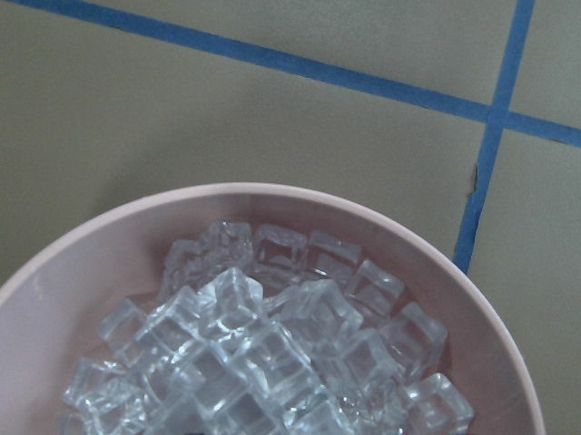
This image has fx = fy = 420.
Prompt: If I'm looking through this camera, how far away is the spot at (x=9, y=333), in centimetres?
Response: About 14 centimetres from the camera.

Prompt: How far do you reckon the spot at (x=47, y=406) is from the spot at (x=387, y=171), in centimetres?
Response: That's roughly 20 centimetres.

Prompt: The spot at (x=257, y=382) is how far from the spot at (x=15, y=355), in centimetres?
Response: 9 centimetres or so.

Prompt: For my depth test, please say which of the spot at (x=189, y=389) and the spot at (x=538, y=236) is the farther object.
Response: My answer is the spot at (x=538, y=236).

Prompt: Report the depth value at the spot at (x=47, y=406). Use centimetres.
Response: Maybe 18 centimetres.

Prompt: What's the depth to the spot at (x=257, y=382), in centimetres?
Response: It's about 17 centimetres away.

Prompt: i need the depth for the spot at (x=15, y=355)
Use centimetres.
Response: Estimated at 15 centimetres.

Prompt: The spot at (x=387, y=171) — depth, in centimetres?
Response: The spot at (x=387, y=171) sits about 23 centimetres away.

